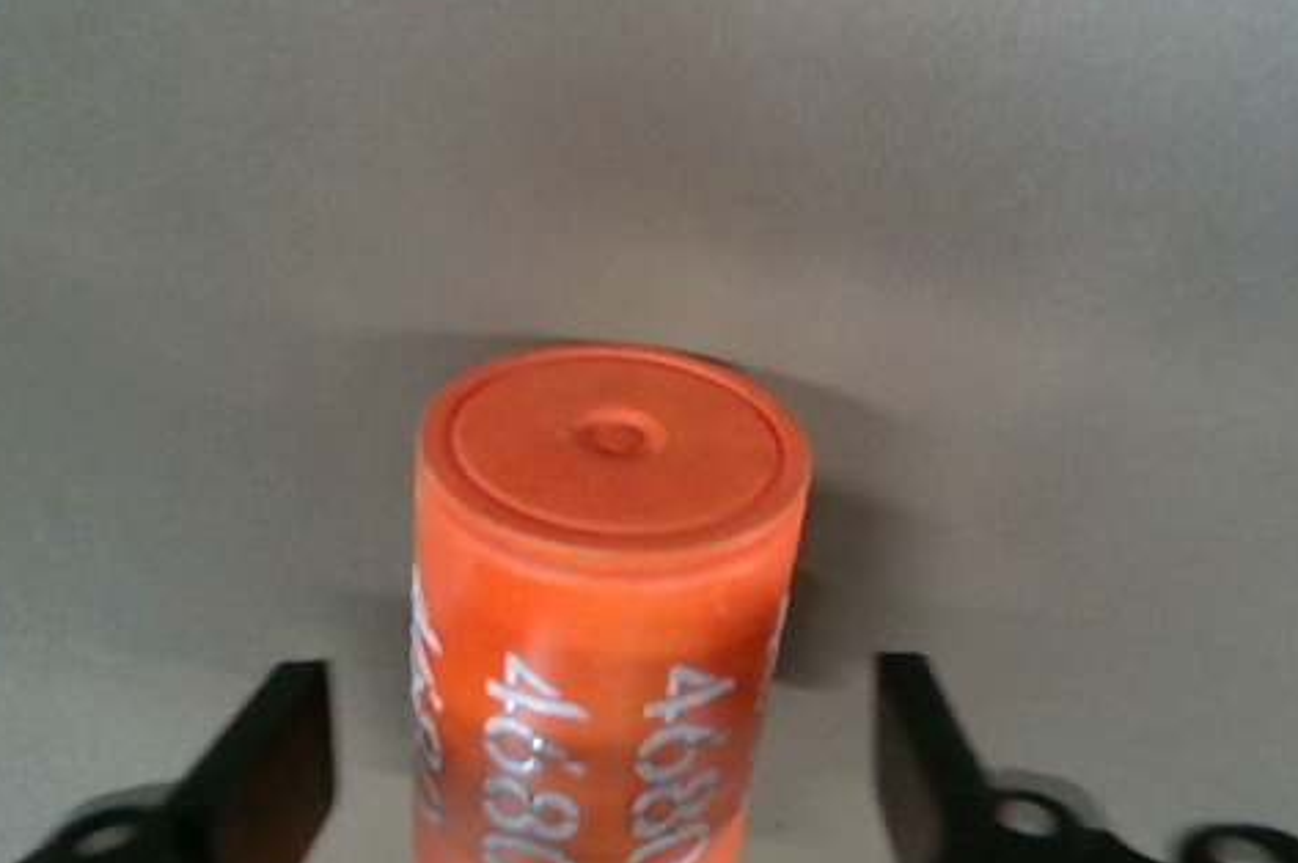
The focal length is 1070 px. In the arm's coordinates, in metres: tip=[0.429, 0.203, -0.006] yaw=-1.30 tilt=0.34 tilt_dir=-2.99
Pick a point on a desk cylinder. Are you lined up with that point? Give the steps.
Desk cylinder: at (611, 526)
Going straight down, the gripper lands at: (609, 670)
Gap right in the picture ~ 0.006 m
Gap up in the picture ~ 0.055 m
Picture right, in the arm's axes = (cos(yaw), sin(yaw)) = (cos(-1.30), sin(-1.30)) = (0.267, -0.964)
Picture up, in the arm's axes = (-sin(yaw), cos(yaw)) = (0.964, 0.267)
Move = gap right * picture right + gap up * picture up = 0.006 * (0.267, -0.964) + 0.055 * (0.964, 0.267) = (0.055, 0.009) m
Goal = tip + move = (0.429, 0.203) + (0.055, 0.009) = (0.484, 0.212) m
Length of the move = sqrt(0.055**2 + 0.009**2) = 0.056 m
Lined up (within 0.02 m)? 0.056 >= 0.02, so no
